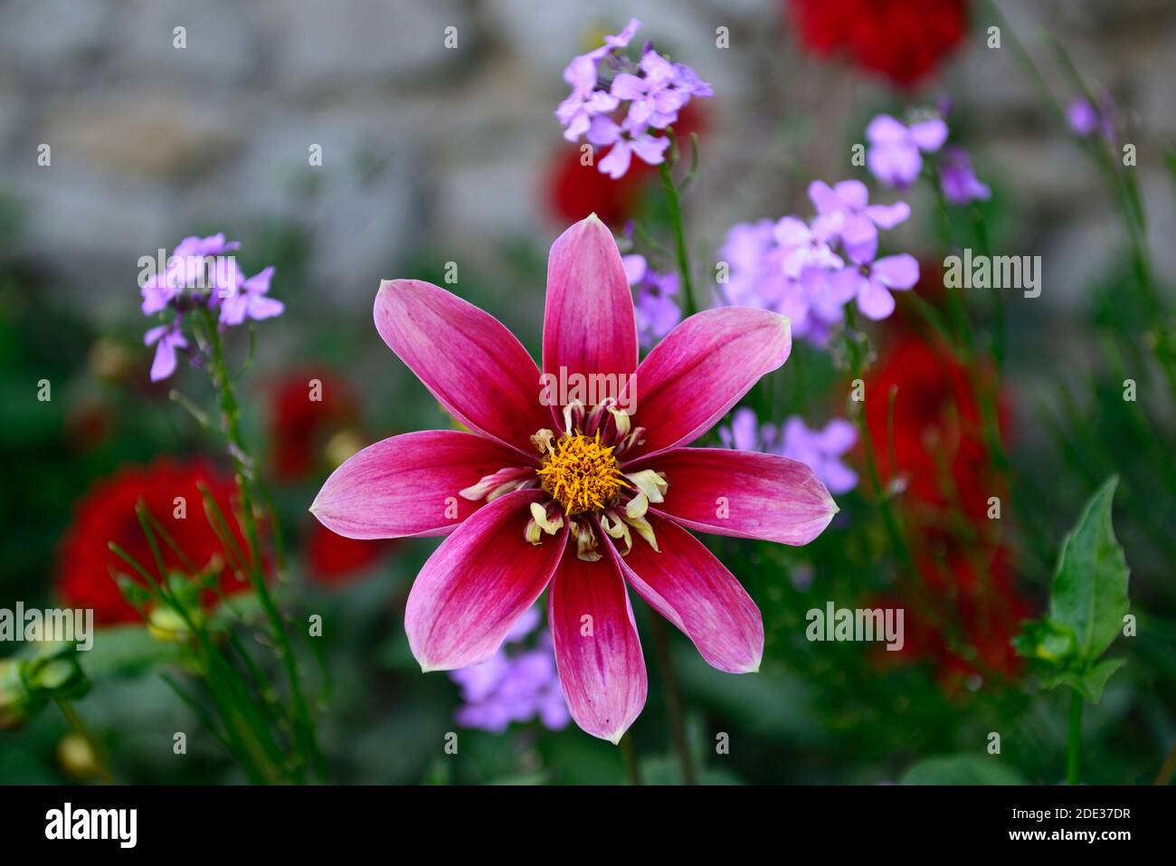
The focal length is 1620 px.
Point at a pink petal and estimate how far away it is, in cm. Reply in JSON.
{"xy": [410, 484], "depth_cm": 33.2}
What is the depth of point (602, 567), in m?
0.34
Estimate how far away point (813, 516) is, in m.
0.33
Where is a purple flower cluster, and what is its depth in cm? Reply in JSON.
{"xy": [820, 261], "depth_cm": 35.4}
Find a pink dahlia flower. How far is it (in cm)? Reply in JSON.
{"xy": [575, 480], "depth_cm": 33.8}
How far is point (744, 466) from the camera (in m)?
0.34
